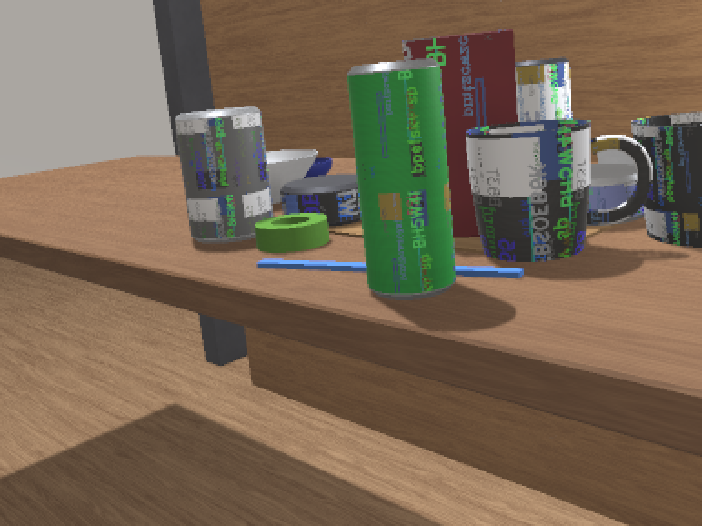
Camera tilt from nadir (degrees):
76
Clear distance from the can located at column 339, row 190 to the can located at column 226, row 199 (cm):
0.9
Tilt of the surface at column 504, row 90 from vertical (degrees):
0
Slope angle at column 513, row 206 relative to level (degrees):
85
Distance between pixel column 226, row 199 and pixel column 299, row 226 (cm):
8.4
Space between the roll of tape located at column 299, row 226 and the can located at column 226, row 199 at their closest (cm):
1.9
